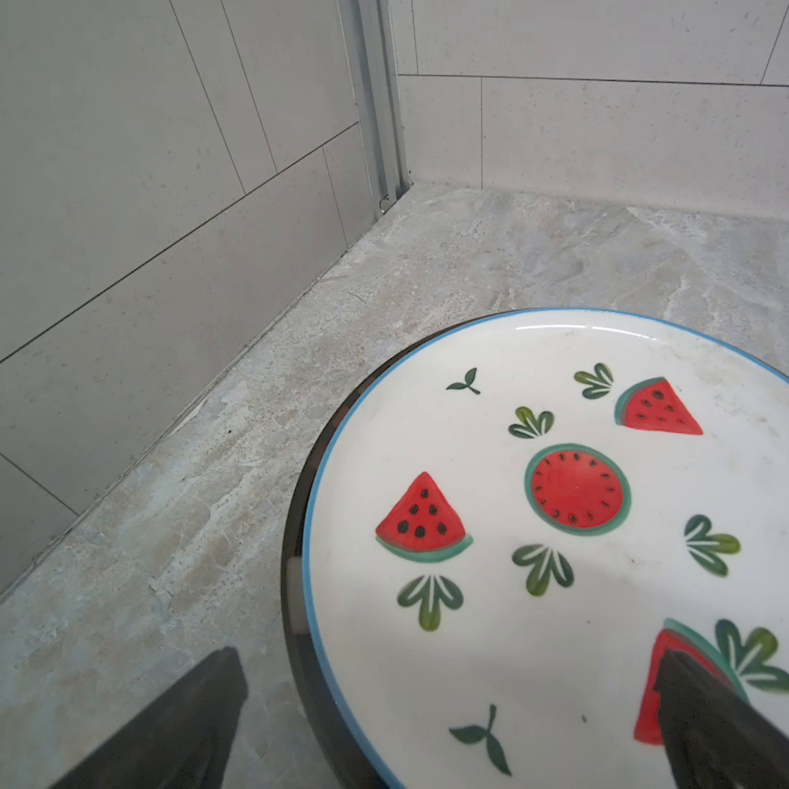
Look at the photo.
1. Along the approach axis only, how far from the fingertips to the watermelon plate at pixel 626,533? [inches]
2.6in
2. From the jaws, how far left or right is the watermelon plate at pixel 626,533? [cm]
6.7cm right
